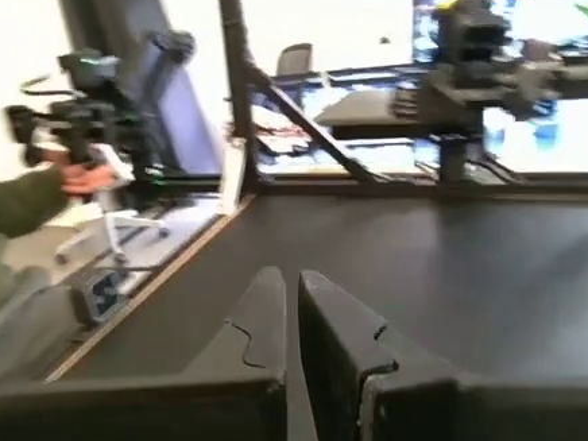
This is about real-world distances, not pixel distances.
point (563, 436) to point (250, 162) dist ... 0.785 m
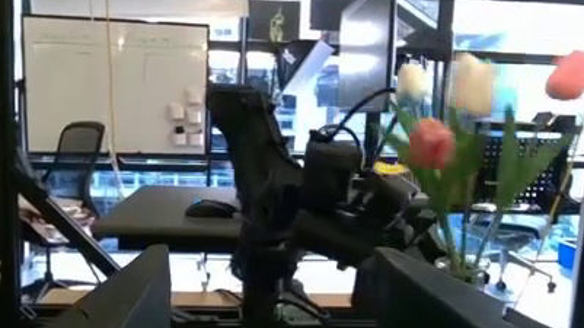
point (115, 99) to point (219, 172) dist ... 0.874 m
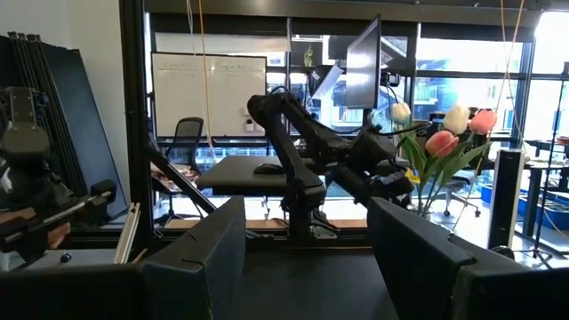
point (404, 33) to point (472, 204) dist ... 2.139 m
